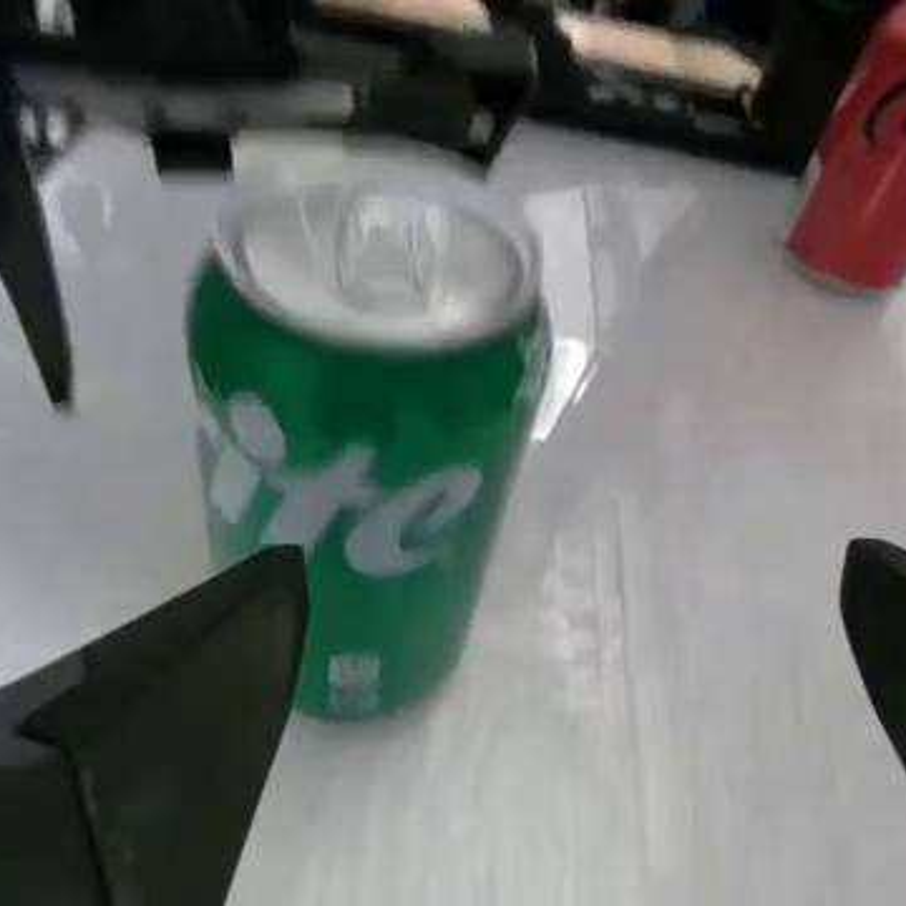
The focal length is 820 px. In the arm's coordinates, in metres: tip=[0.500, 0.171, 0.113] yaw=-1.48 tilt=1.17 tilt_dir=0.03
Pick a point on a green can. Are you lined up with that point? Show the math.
Green can: pixel (366, 325)
Where the gripper would land if lowered straight down: (474, 881)
Error right in the picture: about -0.033 m
Error up in the picture: about 0.036 m
Picture right, in the arm's axes = (cos(yaw), sin(yaw)) = (cos(-1.48), sin(-1.48)) = (0.091, -0.996)
Picture up, in the arm's axes = (-sin(yaw), cos(yaw)) = (0.996, 0.091)
Move = error right * picture right + error up * picture up = -0.033 * (0.091, -0.996) + 0.036 * (0.996, 0.091) = (0.033, 0.036) m
Goal = tip + move = (0.500, 0.171) + (0.033, 0.036) = (0.533, 0.207) m
Distance to move = sqrt(0.033^2 + 0.036^2) = 0.049 m
Lined up (within 0.02 m)? 0.049 >= 0.02, so no
